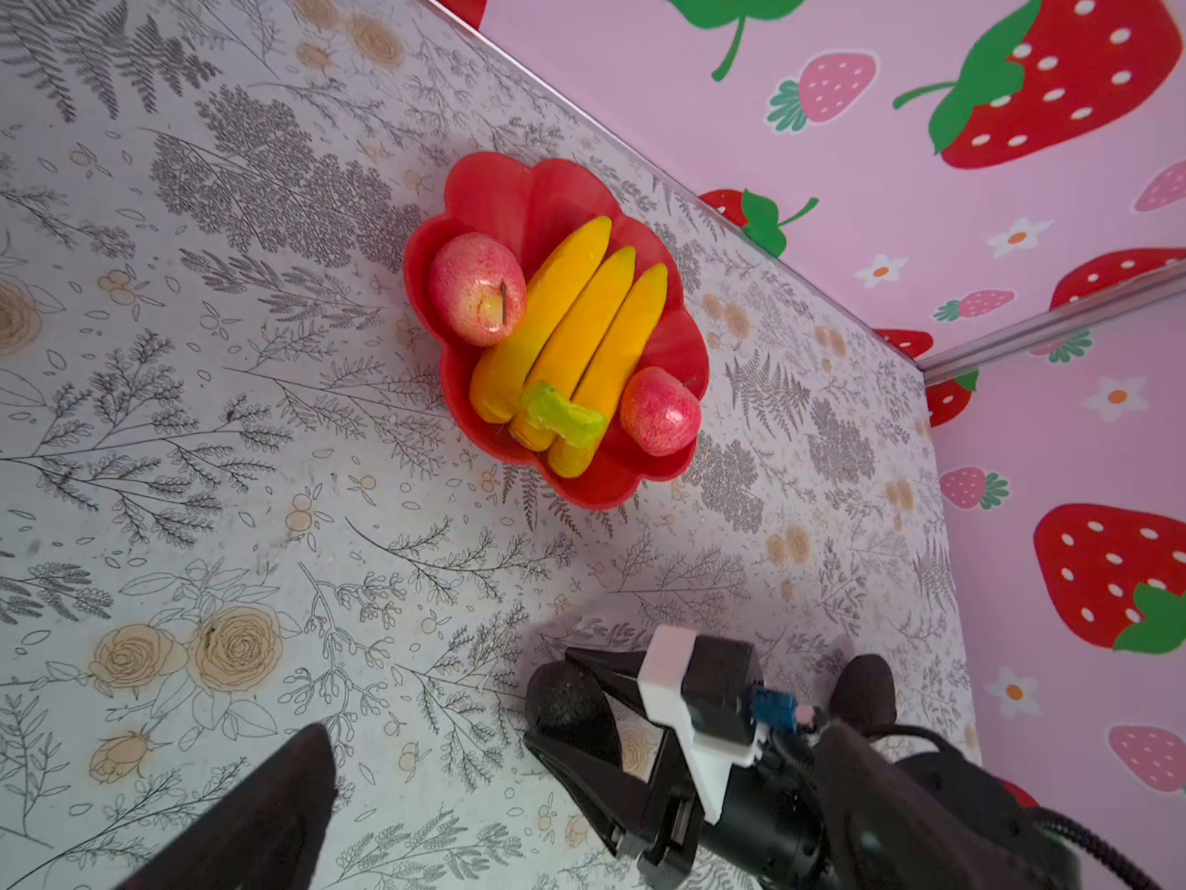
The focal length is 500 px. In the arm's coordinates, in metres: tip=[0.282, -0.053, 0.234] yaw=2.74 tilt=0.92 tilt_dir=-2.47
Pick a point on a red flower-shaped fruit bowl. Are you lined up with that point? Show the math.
Red flower-shaped fruit bowl: pixel (528, 205)
Spot straight below the gripper: (356, 679)
Error right in the picture ≈ 0.077 m
Error up in the picture ≈ 0.314 m
Picture right, in the arm's axes = (cos(yaw), sin(yaw)) = (cos(2.74), sin(2.74)) = (-0.920, 0.391)
Picture up, in the arm's axes = (-sin(yaw), cos(yaw)) = (-0.391, -0.920)
Move = error right × picture right + error up × picture up = 0.077 × (-0.920, 0.391) + 0.314 × (-0.391, -0.920) = (-0.194, -0.259) m
Goal = tip + move = (0.282, -0.053) + (-0.194, -0.259) = (0.088, -0.312) m
Distance to move = √((-0.194)² + (-0.259)²) = 0.324 m
Lined up (within 0.02 m)? 0.324 ≥ 0.02, so no
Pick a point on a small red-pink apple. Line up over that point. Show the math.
Small red-pink apple: pixel (474, 279)
Spot straight below the gripper: (356, 679)
Error right in the picture ≈ 0.026 m
Error up in the picture ≈ 0.207 m
Picture right, in the arm's axes = (cos(yaw), sin(yaw)) = (cos(2.74), sin(2.74)) = (-0.920, 0.391)
Picture up, in the arm's axes = (-sin(yaw), cos(yaw)) = (-0.391, -0.920)
Move = error right × picture right + error up × picture up = 0.026 × (-0.920, 0.391) + 0.207 × (-0.391, -0.920) = (-0.105, -0.180) m
Goal = tip + move = (0.282, -0.053) + (-0.105, -0.180) = (0.177, -0.233) m
Distance to move = √((-0.105)² + (-0.180)²) = 0.208 m
Lined up already (within 0.02 m)? 0.208 ≥ 0.02, so no
